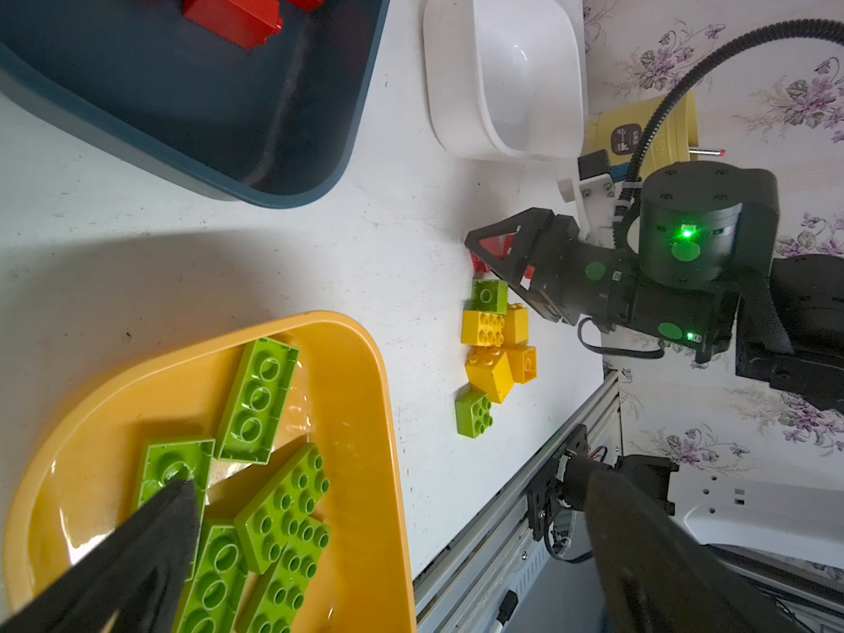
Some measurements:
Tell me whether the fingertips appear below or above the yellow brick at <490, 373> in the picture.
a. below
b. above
a. below
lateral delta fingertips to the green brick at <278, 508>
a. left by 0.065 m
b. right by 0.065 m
a. left by 0.065 m
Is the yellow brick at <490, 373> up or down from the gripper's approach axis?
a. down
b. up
a. down
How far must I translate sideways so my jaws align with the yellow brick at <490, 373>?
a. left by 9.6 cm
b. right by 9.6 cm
b. right by 9.6 cm
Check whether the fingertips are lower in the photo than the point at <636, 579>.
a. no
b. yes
a. no
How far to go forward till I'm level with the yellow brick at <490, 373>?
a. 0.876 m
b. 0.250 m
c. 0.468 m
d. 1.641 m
b. 0.250 m
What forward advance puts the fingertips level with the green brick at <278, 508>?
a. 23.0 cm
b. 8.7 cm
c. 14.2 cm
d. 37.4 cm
b. 8.7 cm
